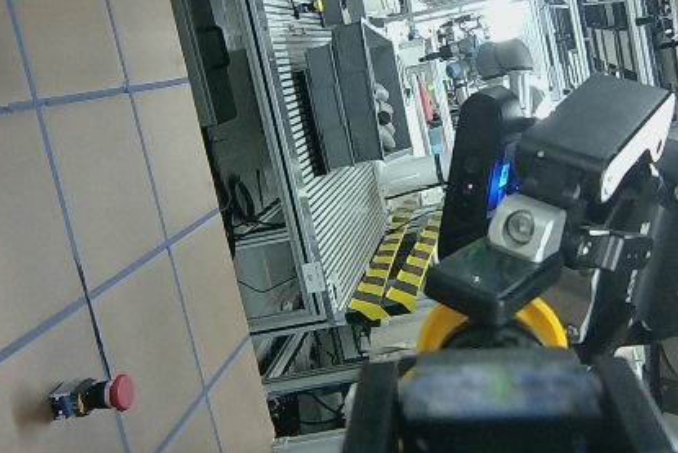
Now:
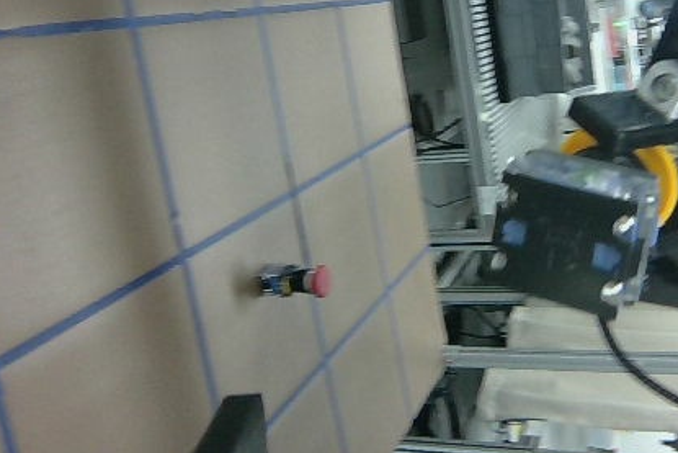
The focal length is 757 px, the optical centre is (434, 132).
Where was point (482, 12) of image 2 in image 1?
[292, 86]
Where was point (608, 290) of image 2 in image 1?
moved
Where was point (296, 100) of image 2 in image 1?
[86, 197]
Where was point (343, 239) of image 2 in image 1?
[150, 341]
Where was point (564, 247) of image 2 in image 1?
moved
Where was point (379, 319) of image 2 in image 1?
[197, 423]
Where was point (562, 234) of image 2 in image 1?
moved
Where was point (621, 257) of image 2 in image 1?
moved
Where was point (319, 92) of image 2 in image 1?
[113, 185]
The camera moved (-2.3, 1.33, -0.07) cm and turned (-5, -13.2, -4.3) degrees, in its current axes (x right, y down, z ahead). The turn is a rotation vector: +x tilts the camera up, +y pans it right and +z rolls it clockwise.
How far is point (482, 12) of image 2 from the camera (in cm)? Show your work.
Same point in image 1: (292, 86)
Lens distortion: small
With the camera's turn undone = (292, 86) rotated by (5, 13.2, 4.3) degrees = (474, 16)
Shift in x = 474 − 482 = -8 px, too small to triangulate
Estimated depth ≈ 217.8 cm
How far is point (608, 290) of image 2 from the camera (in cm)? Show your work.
Same point in image 1: it moved, so can't triangulate
Estimated depth ≈ 30.6 cm
